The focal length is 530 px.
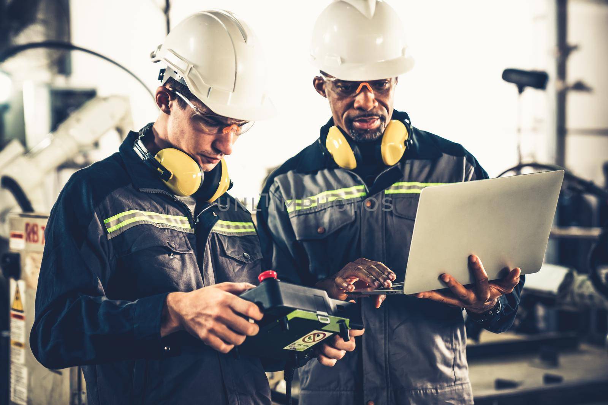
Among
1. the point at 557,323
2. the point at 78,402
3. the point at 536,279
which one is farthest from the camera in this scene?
the point at 557,323

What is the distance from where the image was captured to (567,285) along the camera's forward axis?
358 cm

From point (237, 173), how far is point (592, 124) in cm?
432

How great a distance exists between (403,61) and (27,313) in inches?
69.9

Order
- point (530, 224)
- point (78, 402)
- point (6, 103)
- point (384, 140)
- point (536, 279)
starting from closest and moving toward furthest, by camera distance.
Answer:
1. point (530, 224)
2. point (384, 140)
3. point (78, 402)
4. point (536, 279)
5. point (6, 103)

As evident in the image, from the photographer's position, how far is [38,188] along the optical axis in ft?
12.8

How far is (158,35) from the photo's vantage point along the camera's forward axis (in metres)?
4.36

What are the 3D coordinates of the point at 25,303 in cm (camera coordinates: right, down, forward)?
(-115, 41, 217)

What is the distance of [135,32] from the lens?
4.36 m

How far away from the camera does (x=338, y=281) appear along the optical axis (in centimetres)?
149

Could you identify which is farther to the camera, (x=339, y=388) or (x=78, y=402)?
(x=78, y=402)

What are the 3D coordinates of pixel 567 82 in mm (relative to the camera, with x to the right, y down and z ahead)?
(3041, -1388, 6070)

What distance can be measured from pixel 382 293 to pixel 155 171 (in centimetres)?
68

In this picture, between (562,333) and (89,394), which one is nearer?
(89,394)

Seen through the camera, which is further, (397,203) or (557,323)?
(557,323)

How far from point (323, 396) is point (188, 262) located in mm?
668

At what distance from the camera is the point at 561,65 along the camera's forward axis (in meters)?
6.04

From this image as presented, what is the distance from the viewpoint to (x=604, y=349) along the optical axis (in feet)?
16.1

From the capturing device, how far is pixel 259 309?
1002 millimetres

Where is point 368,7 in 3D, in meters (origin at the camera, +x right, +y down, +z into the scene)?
(0.22, -0.68, 1.83)

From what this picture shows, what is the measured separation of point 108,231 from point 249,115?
1.57 ft

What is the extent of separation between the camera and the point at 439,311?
164cm

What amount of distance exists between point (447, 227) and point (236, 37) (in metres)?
0.74
